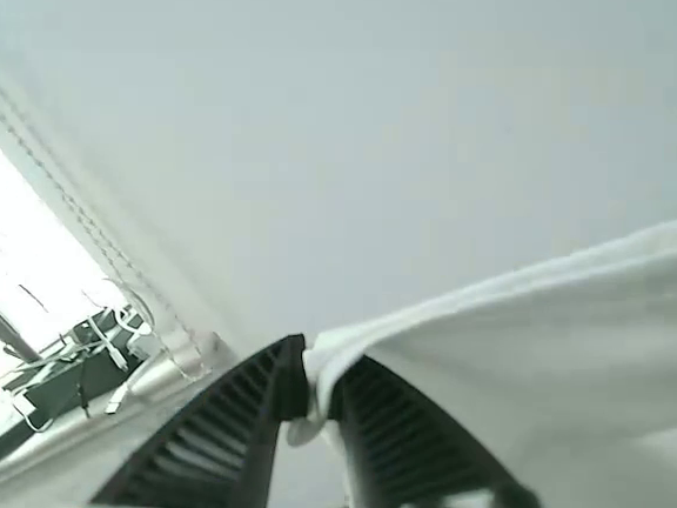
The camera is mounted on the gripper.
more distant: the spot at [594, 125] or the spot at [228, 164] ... the spot at [228, 164]
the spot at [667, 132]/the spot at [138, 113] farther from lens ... the spot at [138, 113]
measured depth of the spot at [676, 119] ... 45.3 cm
